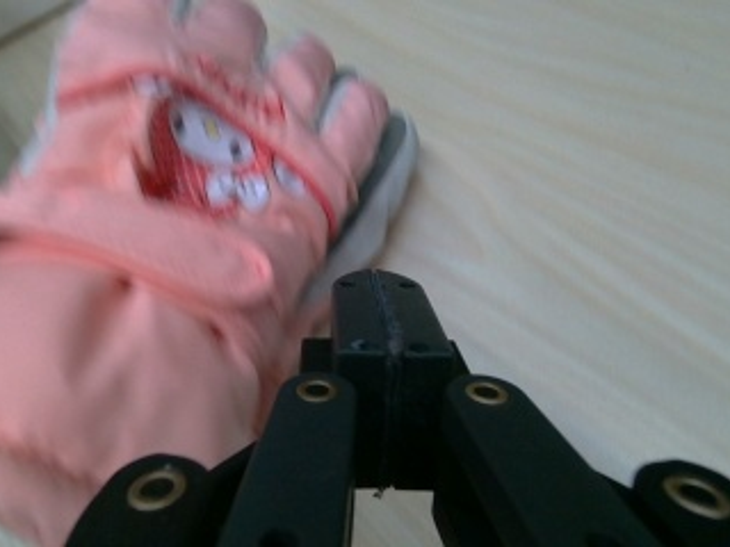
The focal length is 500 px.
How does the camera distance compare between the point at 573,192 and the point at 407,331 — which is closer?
the point at 407,331

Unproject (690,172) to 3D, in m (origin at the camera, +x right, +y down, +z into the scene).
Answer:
(0.135, -0.042, 0.218)

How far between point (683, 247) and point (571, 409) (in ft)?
0.269

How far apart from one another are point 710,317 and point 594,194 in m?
0.063

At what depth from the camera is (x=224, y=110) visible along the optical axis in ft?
0.551

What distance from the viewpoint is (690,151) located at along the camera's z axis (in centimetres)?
22.3

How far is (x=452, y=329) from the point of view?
0.188 meters

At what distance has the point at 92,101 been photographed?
0.507ft

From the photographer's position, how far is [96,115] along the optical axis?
0.503 ft

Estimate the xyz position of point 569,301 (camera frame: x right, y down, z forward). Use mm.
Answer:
(75, 11, 191)

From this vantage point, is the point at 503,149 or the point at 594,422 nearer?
the point at 594,422

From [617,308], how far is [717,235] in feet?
0.173

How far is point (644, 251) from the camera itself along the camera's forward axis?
0.200 metres

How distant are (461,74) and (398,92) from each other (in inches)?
1.37

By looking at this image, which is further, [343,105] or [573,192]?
[573,192]

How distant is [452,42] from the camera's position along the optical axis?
0.275 metres

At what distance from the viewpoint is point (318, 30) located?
0.954ft
